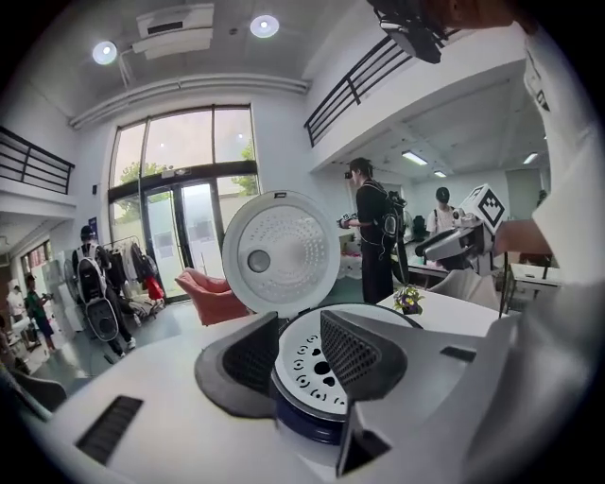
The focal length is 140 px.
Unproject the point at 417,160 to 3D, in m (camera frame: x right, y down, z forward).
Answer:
(2.577, -1.764, 2.282)

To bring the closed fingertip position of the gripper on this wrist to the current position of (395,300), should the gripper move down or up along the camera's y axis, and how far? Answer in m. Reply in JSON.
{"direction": "down", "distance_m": 0.153}

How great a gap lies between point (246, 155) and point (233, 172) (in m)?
0.505

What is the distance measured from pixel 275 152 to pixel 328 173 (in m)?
1.358

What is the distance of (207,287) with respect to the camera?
1590mm

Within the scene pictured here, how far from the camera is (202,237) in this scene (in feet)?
8.315

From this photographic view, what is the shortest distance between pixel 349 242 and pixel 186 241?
362.8 cm

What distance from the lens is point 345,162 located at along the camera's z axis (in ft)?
10.664

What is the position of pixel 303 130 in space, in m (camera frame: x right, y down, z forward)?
(0.152, -2.710, 2.956)

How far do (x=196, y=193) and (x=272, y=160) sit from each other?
67.91 inches

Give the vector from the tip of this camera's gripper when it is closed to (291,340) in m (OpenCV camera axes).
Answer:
(-0.019, 0.127, 0.119)

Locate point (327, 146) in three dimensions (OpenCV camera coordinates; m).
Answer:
(0.562, -1.810, 2.360)

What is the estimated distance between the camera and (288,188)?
2929 mm

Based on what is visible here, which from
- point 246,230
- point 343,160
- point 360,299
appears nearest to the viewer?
point 246,230

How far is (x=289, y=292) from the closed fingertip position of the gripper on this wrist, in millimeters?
203

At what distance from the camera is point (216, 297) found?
4.139 ft

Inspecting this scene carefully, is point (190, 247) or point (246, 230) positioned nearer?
point (246, 230)

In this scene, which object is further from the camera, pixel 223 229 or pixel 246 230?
pixel 223 229

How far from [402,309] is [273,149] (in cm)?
336.5

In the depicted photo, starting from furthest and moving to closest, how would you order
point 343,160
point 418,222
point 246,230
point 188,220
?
1. point 418,222
2. point 343,160
3. point 188,220
4. point 246,230

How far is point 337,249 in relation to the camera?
35.0cm

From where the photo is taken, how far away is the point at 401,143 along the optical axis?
7.159 feet

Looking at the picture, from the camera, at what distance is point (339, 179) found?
11.215ft

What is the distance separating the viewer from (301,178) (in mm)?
3014

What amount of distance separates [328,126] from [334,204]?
176.4 cm

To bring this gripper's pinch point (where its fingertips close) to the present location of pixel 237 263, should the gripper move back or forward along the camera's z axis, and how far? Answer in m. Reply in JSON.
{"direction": "forward", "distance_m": 0.147}
